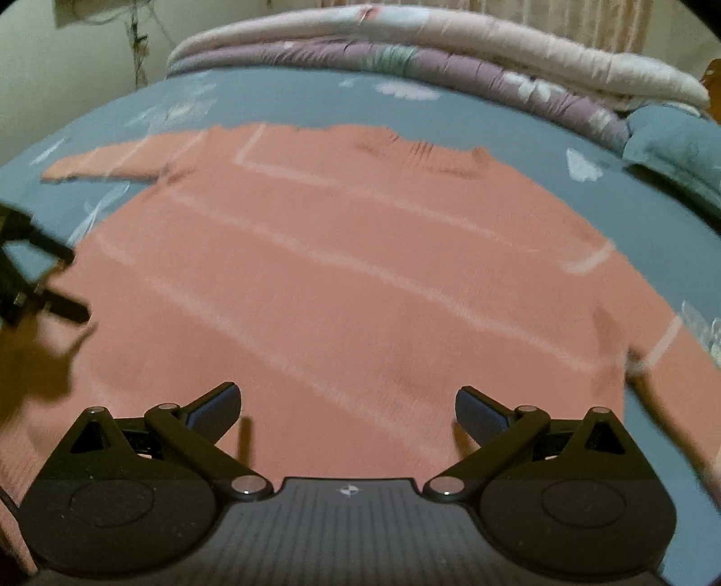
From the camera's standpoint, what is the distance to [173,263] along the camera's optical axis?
231mm

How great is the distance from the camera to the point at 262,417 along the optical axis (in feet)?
0.518

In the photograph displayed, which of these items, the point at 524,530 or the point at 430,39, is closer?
the point at 524,530

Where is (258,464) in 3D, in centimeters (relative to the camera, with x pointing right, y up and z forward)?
(-4.3, -7.3, 14.2)

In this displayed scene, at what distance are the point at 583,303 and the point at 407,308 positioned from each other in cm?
13.8

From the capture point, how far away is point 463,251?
0.239 metres

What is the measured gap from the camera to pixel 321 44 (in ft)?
2.413

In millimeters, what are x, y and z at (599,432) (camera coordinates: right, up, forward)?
(69, -34, 69)

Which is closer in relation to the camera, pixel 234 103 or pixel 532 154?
pixel 532 154

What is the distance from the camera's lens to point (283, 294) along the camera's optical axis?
0.211 metres

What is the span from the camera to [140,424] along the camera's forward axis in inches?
3.08

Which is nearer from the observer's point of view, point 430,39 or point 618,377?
point 618,377

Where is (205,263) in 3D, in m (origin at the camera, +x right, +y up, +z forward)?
(-0.107, 0.035, 0.231)

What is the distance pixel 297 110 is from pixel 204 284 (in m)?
0.417

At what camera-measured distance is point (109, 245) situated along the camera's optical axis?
248mm

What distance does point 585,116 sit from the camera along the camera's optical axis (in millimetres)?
512

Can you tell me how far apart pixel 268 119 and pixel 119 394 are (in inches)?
18.23

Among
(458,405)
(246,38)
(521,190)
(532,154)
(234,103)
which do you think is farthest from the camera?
(246,38)

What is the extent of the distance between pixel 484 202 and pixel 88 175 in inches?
21.41

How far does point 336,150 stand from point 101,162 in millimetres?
383

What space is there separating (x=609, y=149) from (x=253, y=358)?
2.664 ft

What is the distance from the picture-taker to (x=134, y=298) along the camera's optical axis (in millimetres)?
207

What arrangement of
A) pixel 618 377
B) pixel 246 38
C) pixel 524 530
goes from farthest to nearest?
pixel 246 38
pixel 618 377
pixel 524 530
